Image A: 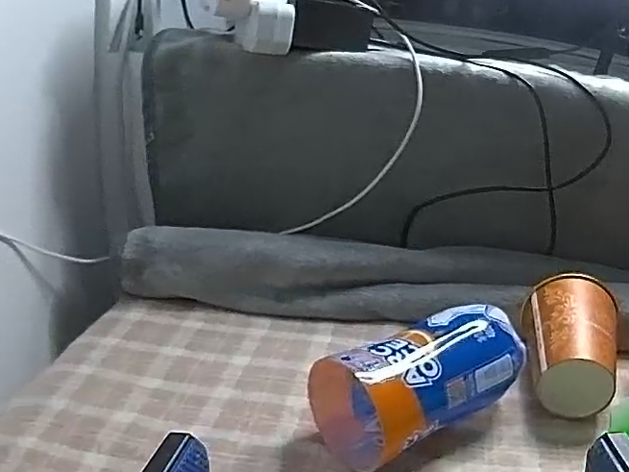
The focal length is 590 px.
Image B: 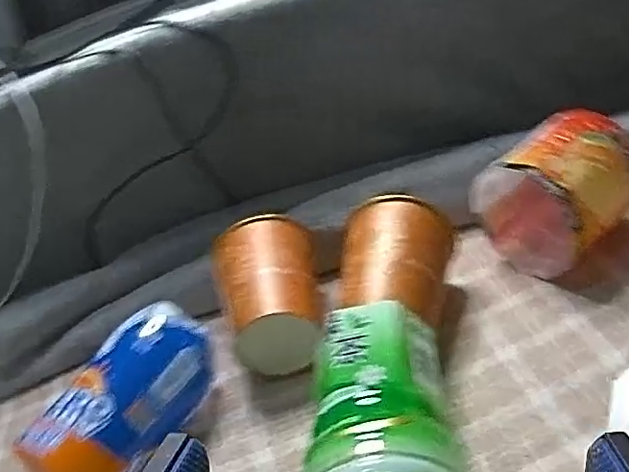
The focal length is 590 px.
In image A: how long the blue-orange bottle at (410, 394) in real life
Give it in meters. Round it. 0.13
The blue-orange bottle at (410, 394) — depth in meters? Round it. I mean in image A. 0.30
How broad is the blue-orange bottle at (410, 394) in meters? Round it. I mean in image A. 0.06
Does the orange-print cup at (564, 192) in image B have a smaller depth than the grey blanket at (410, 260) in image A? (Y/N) Y
